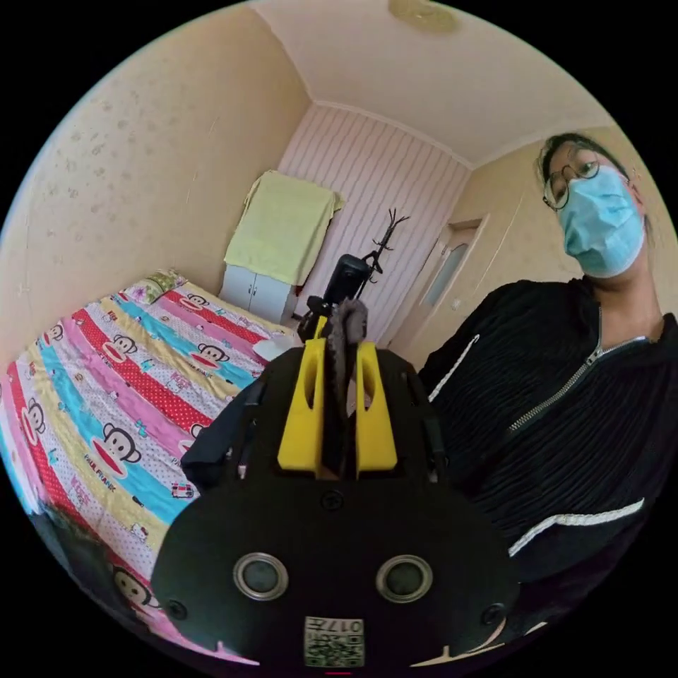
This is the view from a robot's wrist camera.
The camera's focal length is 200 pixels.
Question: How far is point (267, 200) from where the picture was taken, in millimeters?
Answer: Roughly 2004 mm.

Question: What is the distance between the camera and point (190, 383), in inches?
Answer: Maybe 31.8 in.

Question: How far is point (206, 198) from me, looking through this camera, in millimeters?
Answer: Close to 1374 mm.

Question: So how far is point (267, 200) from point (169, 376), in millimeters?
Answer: The distance is about 2321 mm.

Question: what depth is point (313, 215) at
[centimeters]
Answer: Roughly 213.1 cm from the viewpoint.

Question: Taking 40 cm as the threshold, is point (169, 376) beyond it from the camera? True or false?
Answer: true

